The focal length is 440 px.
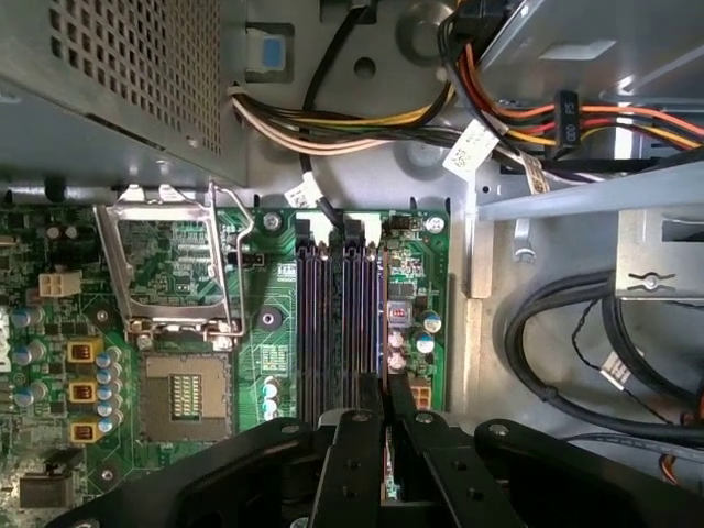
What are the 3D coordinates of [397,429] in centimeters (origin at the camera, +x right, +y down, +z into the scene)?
(1.3, 4.6, 12.5)

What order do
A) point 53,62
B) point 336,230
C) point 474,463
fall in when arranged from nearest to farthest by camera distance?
point 53,62 < point 474,463 < point 336,230

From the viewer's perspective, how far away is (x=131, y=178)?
161mm

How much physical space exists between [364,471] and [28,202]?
0.196 meters

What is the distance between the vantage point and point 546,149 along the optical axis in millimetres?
171

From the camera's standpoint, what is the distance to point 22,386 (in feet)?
0.645

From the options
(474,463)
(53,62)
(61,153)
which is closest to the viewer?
(53,62)

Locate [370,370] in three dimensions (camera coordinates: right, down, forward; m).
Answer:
(0.008, 0.045, 0.192)

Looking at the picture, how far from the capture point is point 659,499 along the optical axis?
3.06 inches

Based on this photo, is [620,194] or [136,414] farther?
[136,414]

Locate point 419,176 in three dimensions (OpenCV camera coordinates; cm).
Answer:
(3.1, -4.3, 20.2)

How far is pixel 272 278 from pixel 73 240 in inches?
3.48

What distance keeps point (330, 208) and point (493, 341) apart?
0.339 feet

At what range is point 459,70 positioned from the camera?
146 mm

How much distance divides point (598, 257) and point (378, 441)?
16.0 centimetres

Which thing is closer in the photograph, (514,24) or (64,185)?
(514,24)

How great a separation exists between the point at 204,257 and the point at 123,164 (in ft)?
0.235

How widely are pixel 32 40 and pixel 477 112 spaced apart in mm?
125

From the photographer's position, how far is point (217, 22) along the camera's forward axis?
0.153m

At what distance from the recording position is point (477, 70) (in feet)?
0.499

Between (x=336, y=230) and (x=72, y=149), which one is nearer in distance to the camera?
(x=72, y=149)

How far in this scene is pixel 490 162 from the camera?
0.197 metres

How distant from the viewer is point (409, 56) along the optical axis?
0.647 ft
